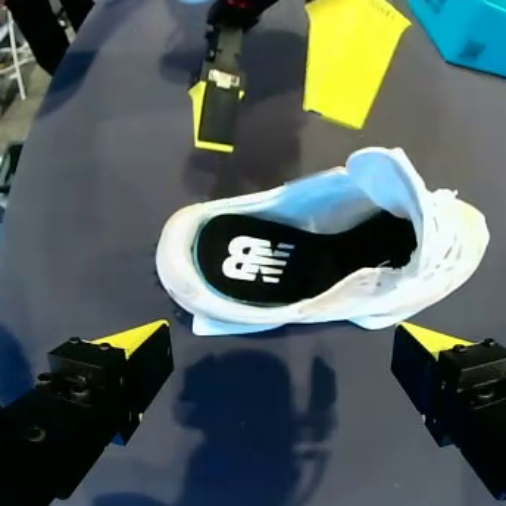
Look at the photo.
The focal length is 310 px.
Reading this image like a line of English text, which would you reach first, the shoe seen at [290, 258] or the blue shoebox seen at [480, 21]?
The shoe.
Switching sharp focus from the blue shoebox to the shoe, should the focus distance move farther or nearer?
Nearer.
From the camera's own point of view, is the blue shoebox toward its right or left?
Right.
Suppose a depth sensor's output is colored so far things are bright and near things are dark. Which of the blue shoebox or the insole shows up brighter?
The blue shoebox.
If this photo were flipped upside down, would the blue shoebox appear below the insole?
Yes.
